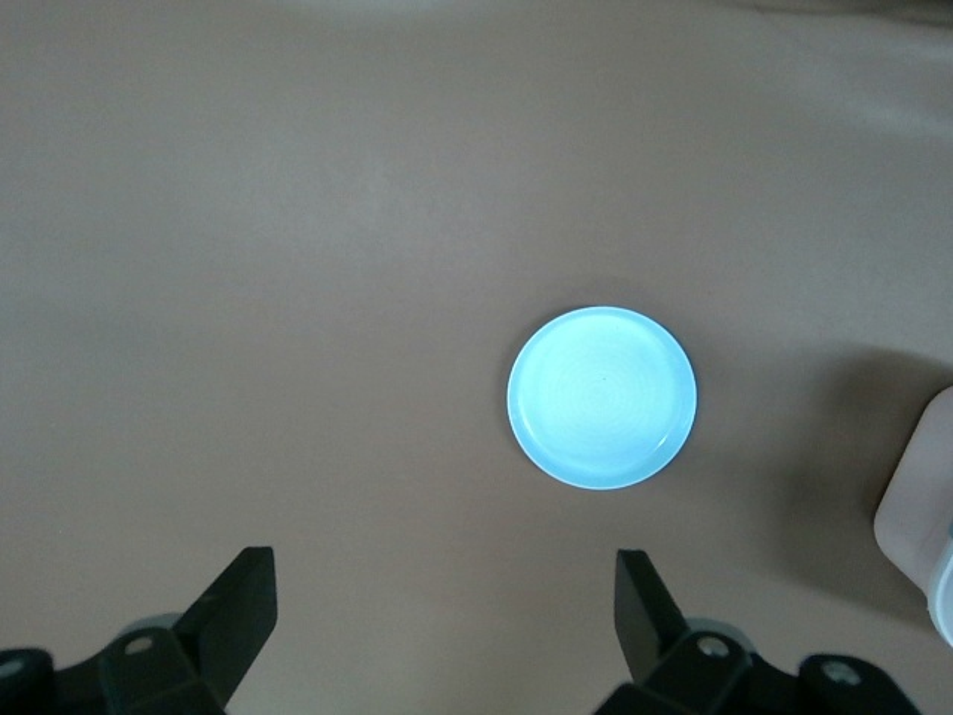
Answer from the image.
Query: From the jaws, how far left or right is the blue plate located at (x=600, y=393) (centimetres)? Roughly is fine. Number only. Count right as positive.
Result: +13
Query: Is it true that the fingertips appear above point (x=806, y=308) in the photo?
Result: no
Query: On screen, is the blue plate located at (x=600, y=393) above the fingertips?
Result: yes
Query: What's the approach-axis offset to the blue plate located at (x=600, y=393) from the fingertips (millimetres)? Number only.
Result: 424
